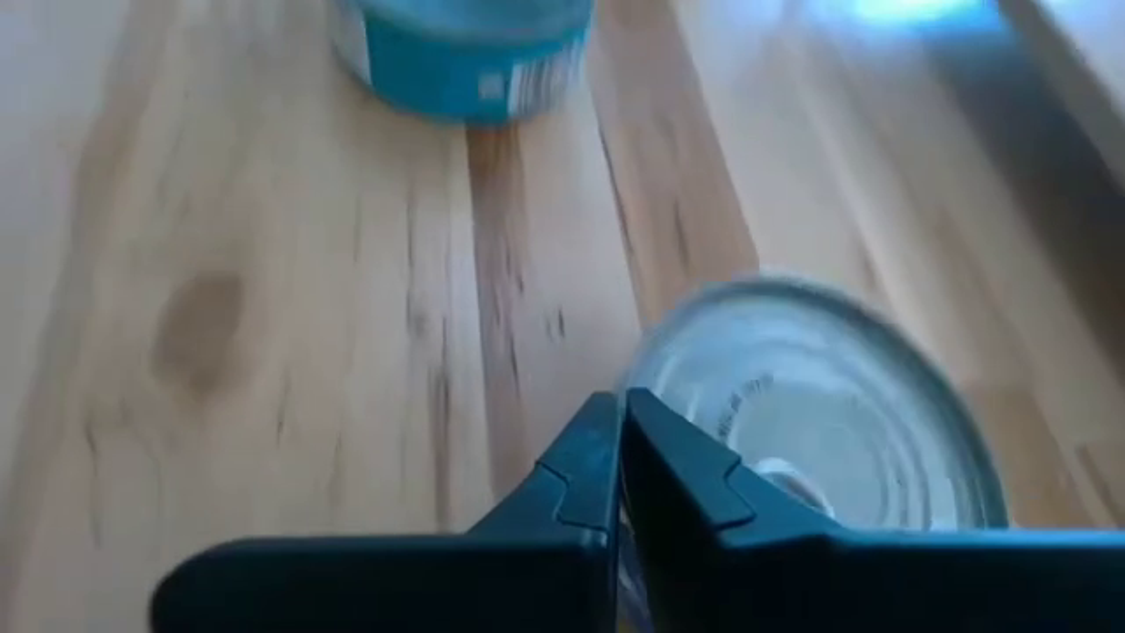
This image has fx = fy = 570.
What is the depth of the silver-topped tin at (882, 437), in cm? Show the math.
Real size: about 8.8 cm
Edge pixels: (681, 305), (1008, 520)
Apparent size = sqrt((1008 - 681)^2 + (520 - 305)^2) = 391 px
Distance from the camera = focal length * real size / apparent size = 570 * 8.8 / 391 = 12.8 cm
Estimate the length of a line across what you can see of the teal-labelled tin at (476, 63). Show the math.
Real size: about 6.9 cm
Edge pixels: (347, 63), (575, 63)
Apparent size = 575 - 347 = 228 px
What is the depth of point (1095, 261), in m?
0.22
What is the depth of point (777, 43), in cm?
23.9
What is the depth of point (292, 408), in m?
0.13
